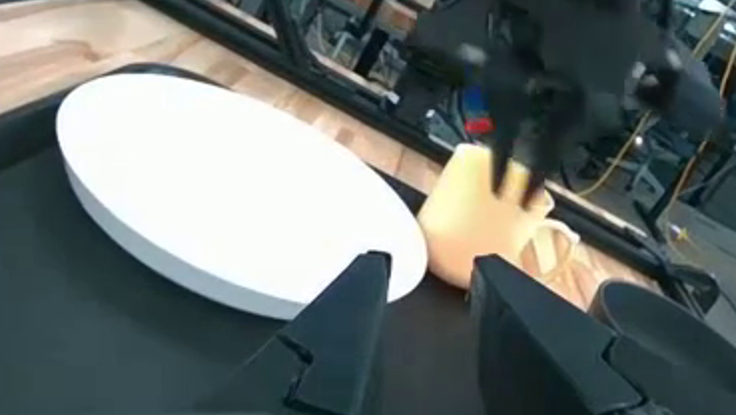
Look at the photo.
The depth at the spot at 24,168 is 0.379 m.
Weighing the spot at 40,182 against the spot at 324,368 for camera distance, the nearer is the spot at 324,368.
The camera is separated from the spot at 32,340 by 0.283 m.
The spot at 190,24 sits deeper in the scene than the spot at 218,214, by 0.322 m.
The distance separating the spot at 190,24 and the spot at 40,182 is roughly 0.418 m.
The spot at 543,330 has a depth from the camera of 0.077 m.
